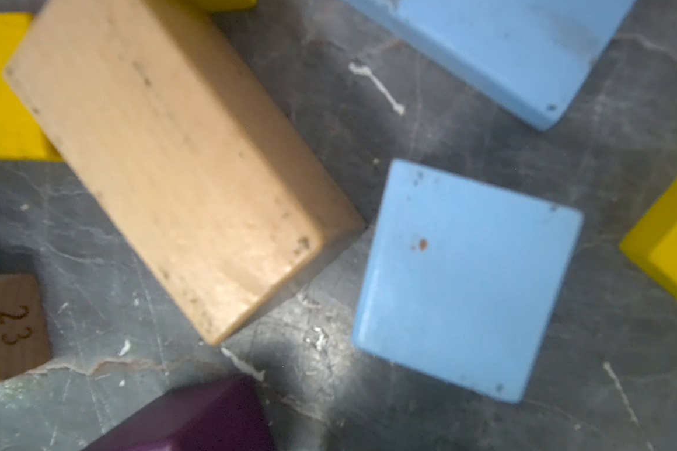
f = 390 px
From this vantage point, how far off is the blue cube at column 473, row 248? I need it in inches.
2.4 inches.

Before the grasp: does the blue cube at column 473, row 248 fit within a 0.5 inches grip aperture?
No.

